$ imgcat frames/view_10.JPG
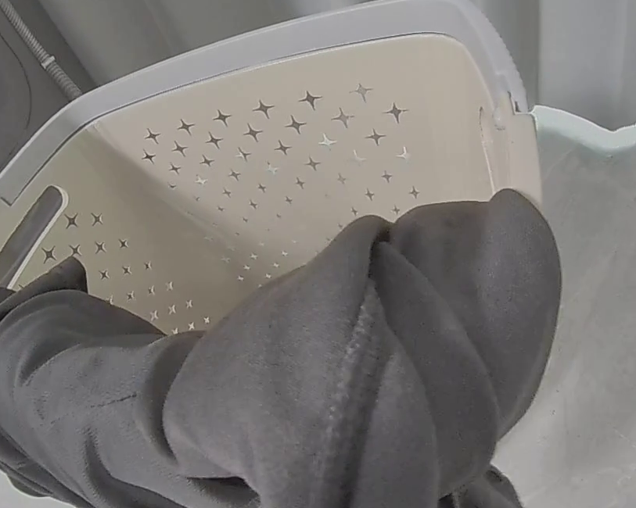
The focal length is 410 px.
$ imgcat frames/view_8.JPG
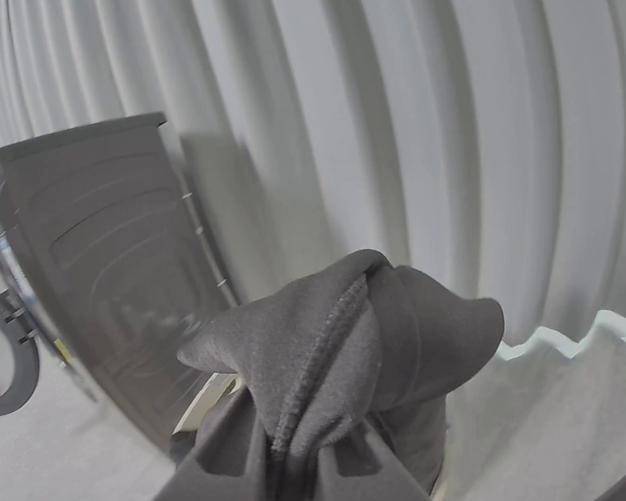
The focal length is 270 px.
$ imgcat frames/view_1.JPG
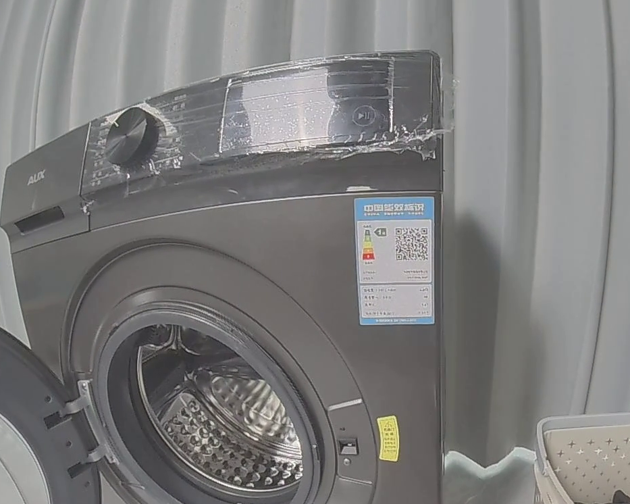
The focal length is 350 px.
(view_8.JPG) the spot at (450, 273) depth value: 64.1 cm
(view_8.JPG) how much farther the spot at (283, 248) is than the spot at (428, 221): 12.2 cm
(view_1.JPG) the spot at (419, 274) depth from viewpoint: 29.4 cm
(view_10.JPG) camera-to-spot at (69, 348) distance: 17.6 cm
